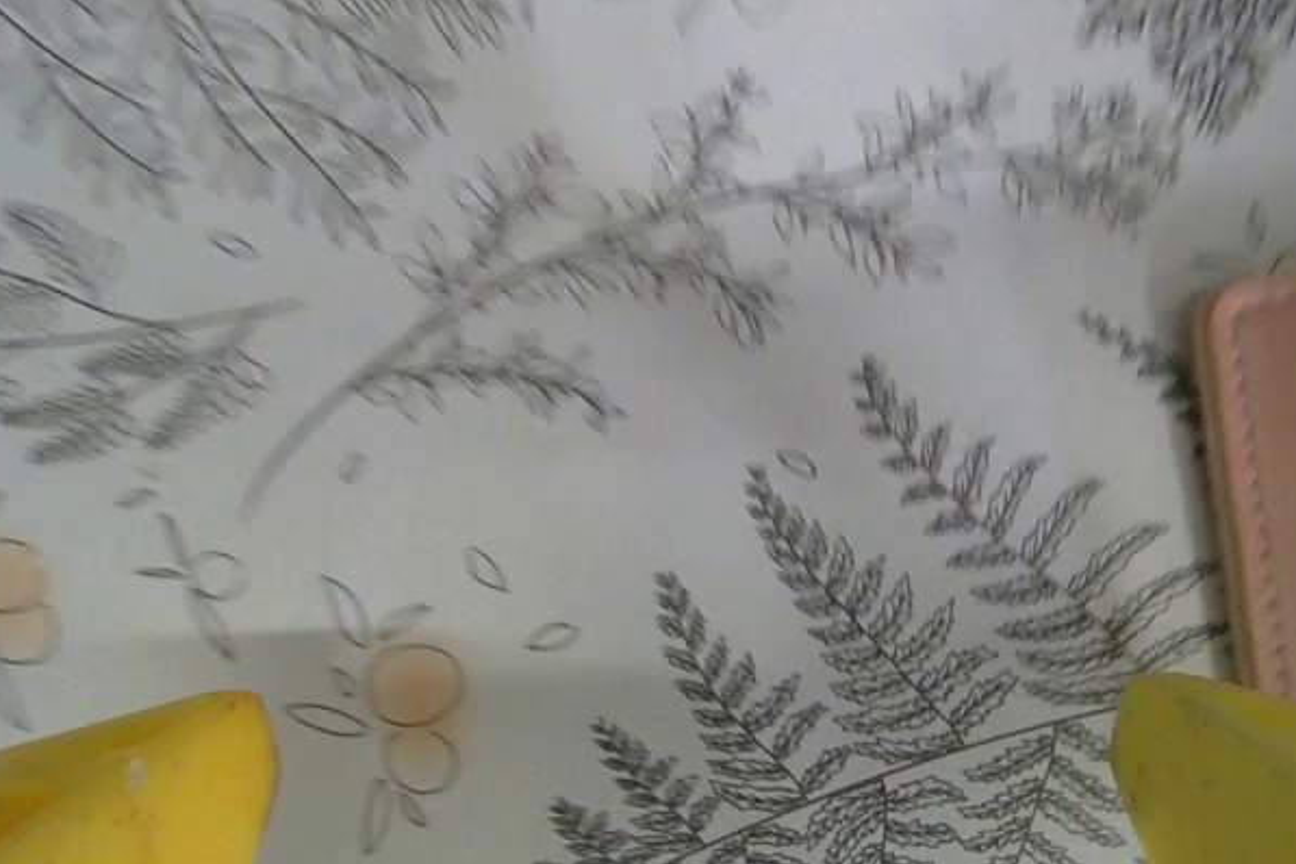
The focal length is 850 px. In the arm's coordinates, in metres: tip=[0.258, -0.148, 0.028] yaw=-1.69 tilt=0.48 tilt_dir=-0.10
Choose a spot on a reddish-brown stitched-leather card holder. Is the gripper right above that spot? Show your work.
Reddish-brown stitched-leather card holder: at (1273, 359)
Where the gripper would land: (692, 683)
Offset right in the picture ≈ 0.072 m
Offset up in the picture ≈ 0.041 m
Picture right, in the arm's axes = (cos(yaw), sin(yaw)) = (cos(-1.69), sin(-1.69)) = (-0.119, -0.993)
Picture up, in the arm's axes = (-sin(yaw), cos(yaw)) = (0.993, -0.119)
Move = offset right × picture right + offset up × picture up = 0.072 × (-0.119, -0.993) + 0.041 × (0.993, -0.119) = (0.032, -0.076) m
Goal = tip + move = (0.258, -0.148) + (0.032, -0.076) = (0.290, -0.224) m
Distance to move = √(0.032² + (-0.076)²) = 0.082 m
Lined up (within 0.02 m)? 0.082 ≥ 0.02, so no
